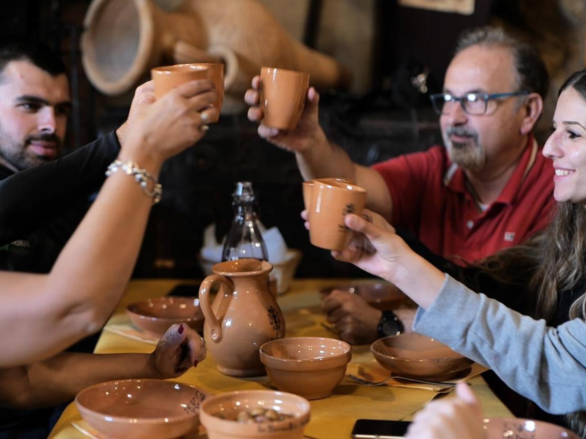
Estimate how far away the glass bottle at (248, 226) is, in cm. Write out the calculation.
Opposite edges: (244, 181), (245, 258)
Actual span ≈ 22.3 cm
Apparent span = √((245 − 244)² + (258 − 181)²) = 77 px
Focal length ≈ 780 px
Distance from the camera = focal length × actual span / apparent span = 780 × 22.3 / 77 = 225.9 cm
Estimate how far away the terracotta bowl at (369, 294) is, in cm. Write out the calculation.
Opposite edges: (325, 287), (414, 307)
Actual span ≈ 27.9 cm
Apparent span = √((414 − 325)² + (307 − 287)²) = 91 px
Distance from the camera = focal length × actual span / apparent span = 780 × 27.9 / 91 = 239.1 cm
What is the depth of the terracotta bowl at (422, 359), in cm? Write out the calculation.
Opposite edges: (370, 347), (473, 363)
Actual span ≈ 23.0 cm
Apparent span = √((473 − 370)² + (363 − 347)²) = 104 px
Distance from the camera = focal length × actual span / apparent span = 780 × 23.0 / 104 = 172.5 cm
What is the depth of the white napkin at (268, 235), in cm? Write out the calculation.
Opposite edges: (202, 247), (287, 248)
Actual span ≈ 28.6 cm
Apparent span = √((287 − 202)² + (248 − 247)²) = 85 px
Distance from the camera = focal length × actual span / apparent span = 780 × 28.6 / 85 = 262.4 cm
